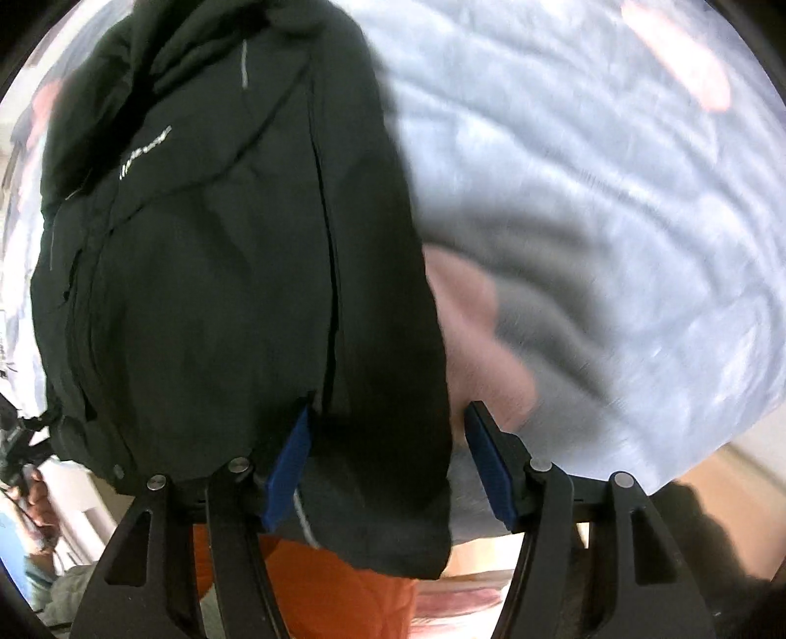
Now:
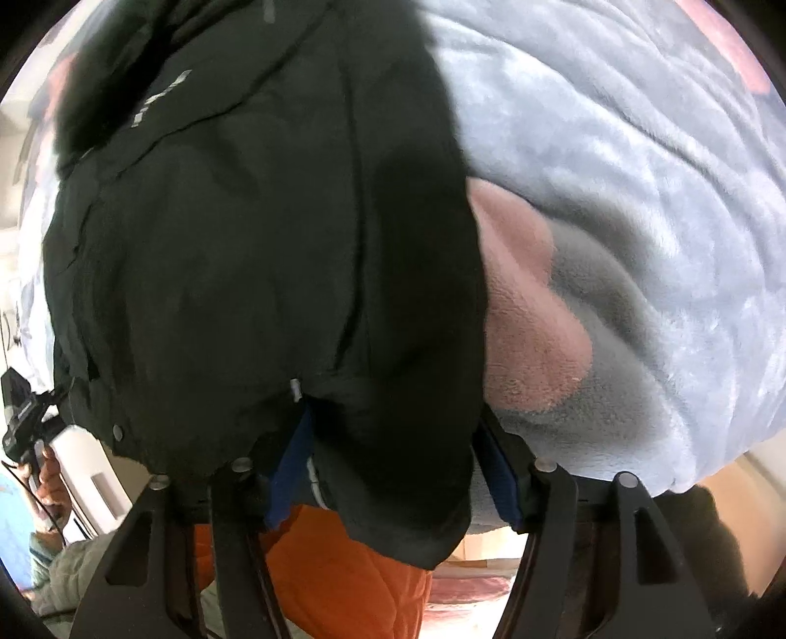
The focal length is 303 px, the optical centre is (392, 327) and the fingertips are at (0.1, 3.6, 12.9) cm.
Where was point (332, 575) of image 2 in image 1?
[321, 592]
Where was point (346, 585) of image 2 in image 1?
[334, 599]
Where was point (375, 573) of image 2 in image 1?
[361, 587]
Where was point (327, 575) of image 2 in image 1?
[317, 593]
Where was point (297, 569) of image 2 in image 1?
[290, 590]
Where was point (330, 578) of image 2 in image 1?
[320, 595]
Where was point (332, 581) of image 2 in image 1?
[323, 598]
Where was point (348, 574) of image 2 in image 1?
[335, 589]
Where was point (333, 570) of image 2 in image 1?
[322, 588]
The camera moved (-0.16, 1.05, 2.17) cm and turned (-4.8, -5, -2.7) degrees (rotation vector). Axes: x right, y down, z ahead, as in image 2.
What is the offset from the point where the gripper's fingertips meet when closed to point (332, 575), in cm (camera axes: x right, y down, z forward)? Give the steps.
Match in image 1: (321, 592)
Lens distortion: too large to triangulate
Depth by eye: about 20.1 cm
Right of the camera: about -5.4 cm
Down from the camera: about 22.4 cm
From the fingertips = (right, down, depth) - fingertips = (-5.4, 22.4, 20.1) - (0.1, 3.6, 12.9) = (-5.5, 18.8, 7.2) cm
Between the fingers? no
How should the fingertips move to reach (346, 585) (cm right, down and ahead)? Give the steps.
Match in image 1: (334, 599)
Lens distortion: too large to triangulate
Depth by eye: about 19.6 cm
Right of the camera: about -4.1 cm
Down from the camera: about 23.3 cm
From the fingertips = (right, down, depth) - fingertips = (-4.1, 23.3, 19.6) - (0.1, 3.6, 12.9) = (-4.2, 19.7, 6.7) cm
Between the fingers? no
